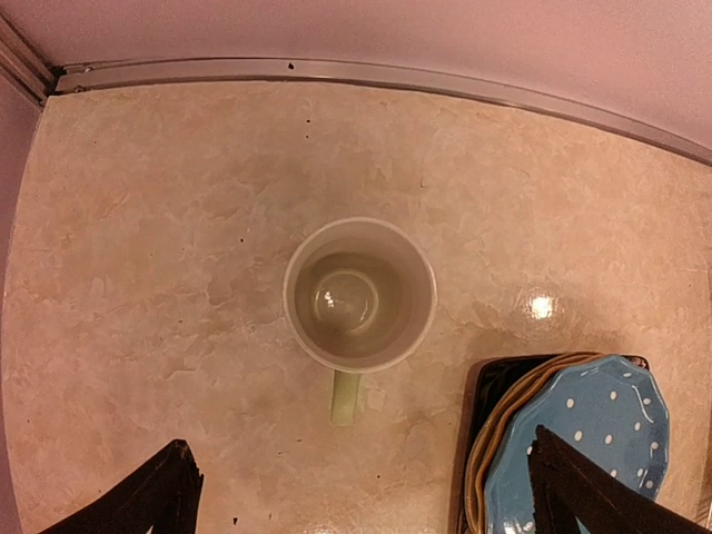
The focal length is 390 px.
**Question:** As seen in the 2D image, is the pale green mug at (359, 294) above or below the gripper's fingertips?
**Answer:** Above.

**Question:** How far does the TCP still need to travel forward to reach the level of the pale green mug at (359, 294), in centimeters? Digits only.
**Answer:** 20.1

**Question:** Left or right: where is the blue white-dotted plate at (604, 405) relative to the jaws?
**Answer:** right

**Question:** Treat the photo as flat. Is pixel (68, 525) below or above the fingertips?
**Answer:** Below.

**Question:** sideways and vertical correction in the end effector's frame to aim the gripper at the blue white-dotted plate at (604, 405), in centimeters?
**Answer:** right: 19.7; down: 12.5

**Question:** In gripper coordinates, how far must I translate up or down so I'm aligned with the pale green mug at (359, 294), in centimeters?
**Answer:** down: 6.5

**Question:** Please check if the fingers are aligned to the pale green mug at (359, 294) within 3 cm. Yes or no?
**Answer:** No.

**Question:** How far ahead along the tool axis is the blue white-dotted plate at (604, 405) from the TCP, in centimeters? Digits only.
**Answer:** 12.0

